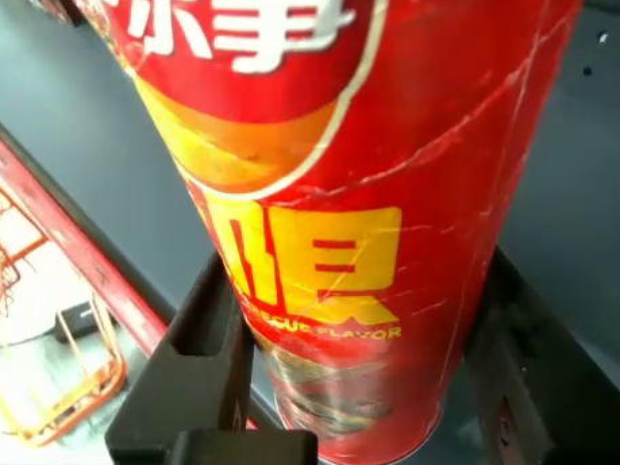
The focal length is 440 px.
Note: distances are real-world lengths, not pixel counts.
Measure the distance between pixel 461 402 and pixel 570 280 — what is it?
0.081 meters

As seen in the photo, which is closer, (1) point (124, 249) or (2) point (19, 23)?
(1) point (124, 249)

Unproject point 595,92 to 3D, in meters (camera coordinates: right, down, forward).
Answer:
(0.161, -0.079, 0.243)

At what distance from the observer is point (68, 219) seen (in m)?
0.304

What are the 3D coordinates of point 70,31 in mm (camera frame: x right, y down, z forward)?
(-251, -211, 469)

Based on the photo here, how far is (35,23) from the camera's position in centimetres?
49.9

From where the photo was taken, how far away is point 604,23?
221 mm

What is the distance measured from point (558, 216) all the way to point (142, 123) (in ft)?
0.983

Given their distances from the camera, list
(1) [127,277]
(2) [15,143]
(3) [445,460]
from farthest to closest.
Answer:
(2) [15,143], (1) [127,277], (3) [445,460]

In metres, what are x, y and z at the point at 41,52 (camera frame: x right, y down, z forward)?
(-0.273, -0.183, 0.453)

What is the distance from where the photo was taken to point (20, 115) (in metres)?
0.386

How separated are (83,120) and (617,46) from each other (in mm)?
374

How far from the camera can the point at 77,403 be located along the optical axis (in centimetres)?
118.1

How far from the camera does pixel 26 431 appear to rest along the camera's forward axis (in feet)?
3.695

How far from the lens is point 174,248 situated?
26.8 centimetres

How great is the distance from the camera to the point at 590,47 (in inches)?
9.14

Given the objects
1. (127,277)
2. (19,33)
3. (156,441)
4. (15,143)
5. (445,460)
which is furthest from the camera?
(19,33)

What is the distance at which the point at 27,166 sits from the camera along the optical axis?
0.341m

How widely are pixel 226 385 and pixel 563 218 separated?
21.7 cm

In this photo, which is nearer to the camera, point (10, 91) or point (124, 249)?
point (124, 249)

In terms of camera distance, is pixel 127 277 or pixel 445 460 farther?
pixel 127 277

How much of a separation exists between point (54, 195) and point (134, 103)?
10.0 centimetres
